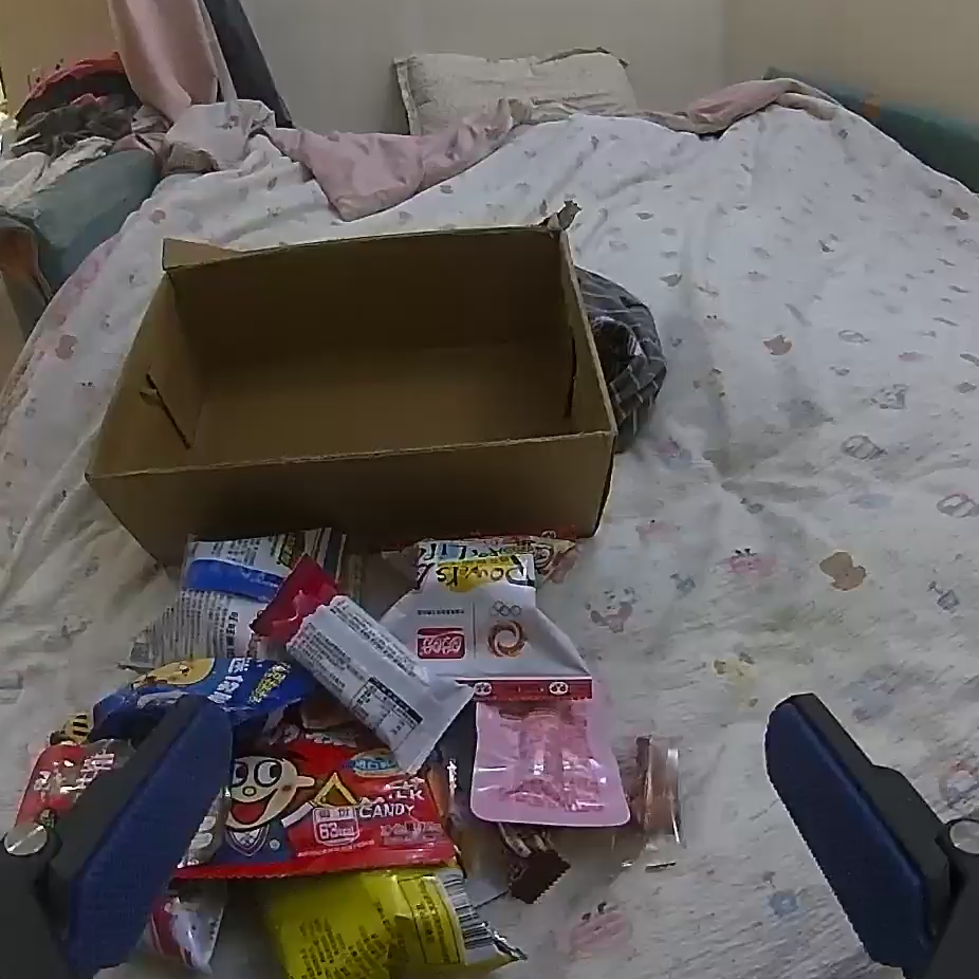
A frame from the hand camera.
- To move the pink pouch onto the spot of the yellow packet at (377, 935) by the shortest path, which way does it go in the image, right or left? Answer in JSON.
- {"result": "left"}
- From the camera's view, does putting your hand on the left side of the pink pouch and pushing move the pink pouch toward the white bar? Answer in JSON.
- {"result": "no"}
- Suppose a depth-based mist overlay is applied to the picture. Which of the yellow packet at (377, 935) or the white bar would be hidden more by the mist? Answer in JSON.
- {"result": "the white bar"}
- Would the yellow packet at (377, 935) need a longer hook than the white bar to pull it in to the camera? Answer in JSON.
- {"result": "no"}
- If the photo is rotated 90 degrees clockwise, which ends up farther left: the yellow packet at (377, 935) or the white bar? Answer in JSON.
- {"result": "the yellow packet"}
